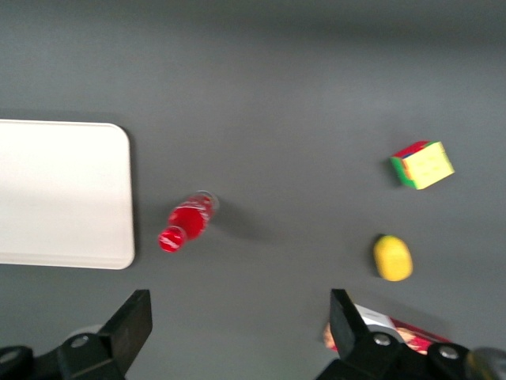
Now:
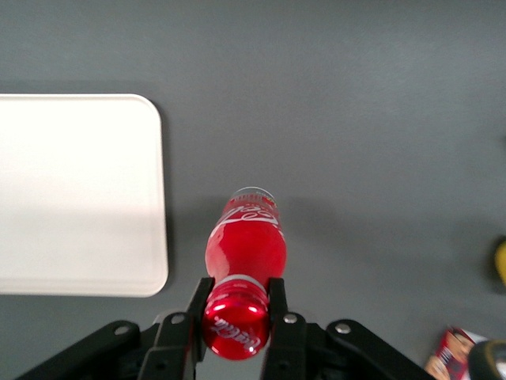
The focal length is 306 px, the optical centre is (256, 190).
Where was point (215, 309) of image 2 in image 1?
moved
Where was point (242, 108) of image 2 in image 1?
[189, 136]
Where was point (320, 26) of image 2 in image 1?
[242, 83]
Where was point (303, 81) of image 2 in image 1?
[230, 119]
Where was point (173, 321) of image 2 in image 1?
on the gripper
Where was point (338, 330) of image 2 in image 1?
on the gripper
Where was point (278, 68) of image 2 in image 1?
[214, 110]
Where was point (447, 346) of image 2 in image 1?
hidden
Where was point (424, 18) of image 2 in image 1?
[312, 80]
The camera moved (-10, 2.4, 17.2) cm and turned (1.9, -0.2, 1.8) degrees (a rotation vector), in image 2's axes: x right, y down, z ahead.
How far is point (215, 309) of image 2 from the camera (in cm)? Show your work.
Same point in image 1: it moved, so can't triangulate
Depth by eye ≈ 12.3 cm
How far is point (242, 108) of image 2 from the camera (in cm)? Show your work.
Same point in image 1: (189, 136)
Lens distortion: small
With the camera's turn undone = (189, 136) rotated by (-1.9, 0.2, -1.8) degrees = (189, 149)
Parallax in x = 189 - 242 = -53 px
Pixels from centre = 189 - 256 = -67 px
Depth = (focal length · move right - pixels from centre · move ahead) / parallax = (306 · (-10) - (-67) · 17.2) / (-53) = (-3060 - (-1152.4)) / (-53) = -1907.6 / (-53) = 36.0 cm
